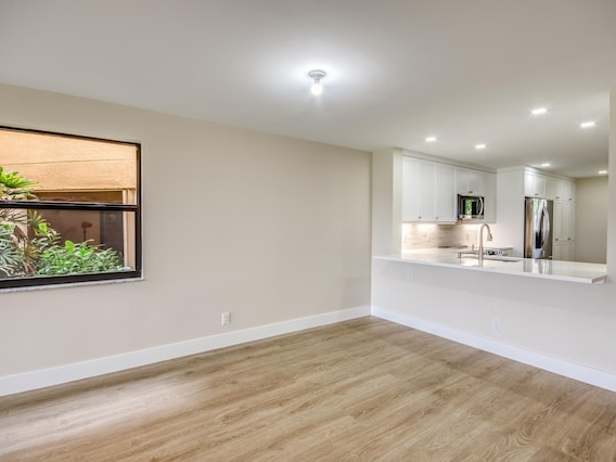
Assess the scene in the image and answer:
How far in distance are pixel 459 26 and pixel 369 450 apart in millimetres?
2492

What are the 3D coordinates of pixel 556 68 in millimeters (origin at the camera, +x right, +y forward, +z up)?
(1705, 2262, 1110)

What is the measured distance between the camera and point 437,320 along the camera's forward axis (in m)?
4.15

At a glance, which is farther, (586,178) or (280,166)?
(586,178)

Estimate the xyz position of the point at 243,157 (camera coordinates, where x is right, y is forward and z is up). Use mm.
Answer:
(-730, 3838, 832)

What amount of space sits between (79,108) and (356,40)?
2.45 m

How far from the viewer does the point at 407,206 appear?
4785 millimetres

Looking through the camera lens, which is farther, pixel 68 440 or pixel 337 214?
pixel 337 214

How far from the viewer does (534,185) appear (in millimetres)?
5919

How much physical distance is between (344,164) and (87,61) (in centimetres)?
311

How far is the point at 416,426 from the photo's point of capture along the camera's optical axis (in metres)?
2.27

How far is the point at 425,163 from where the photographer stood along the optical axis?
5011 millimetres

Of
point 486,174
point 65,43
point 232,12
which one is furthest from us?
point 486,174

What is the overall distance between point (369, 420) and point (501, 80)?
2.64 m

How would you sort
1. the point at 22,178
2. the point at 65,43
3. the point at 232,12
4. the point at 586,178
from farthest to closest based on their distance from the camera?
the point at 586,178 > the point at 22,178 > the point at 65,43 > the point at 232,12

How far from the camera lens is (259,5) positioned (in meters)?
1.68

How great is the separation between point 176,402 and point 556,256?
285 inches

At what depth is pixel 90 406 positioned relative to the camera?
255 centimetres

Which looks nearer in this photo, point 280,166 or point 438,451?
point 438,451

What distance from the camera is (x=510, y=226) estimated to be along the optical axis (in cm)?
581

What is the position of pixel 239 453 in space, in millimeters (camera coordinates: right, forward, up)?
(-409, 2014, -1328)

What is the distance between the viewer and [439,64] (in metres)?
2.24

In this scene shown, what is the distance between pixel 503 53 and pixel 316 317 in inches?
136
